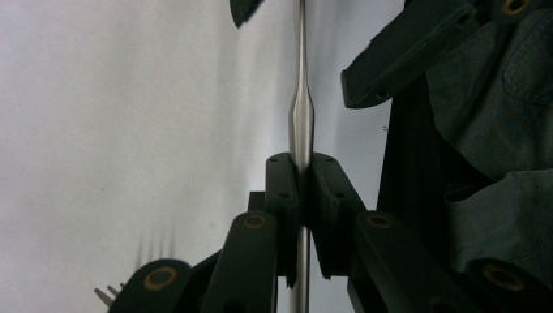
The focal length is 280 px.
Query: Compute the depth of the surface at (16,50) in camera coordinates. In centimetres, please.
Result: 13.2 centimetres
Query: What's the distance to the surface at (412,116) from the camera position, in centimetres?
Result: 21.8 centimetres
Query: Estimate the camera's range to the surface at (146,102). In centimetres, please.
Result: 14.1 centimetres
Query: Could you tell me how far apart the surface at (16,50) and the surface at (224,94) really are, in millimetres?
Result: 98 millimetres
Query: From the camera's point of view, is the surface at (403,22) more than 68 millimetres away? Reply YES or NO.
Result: YES
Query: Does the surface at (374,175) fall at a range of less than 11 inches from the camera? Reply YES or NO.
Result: YES
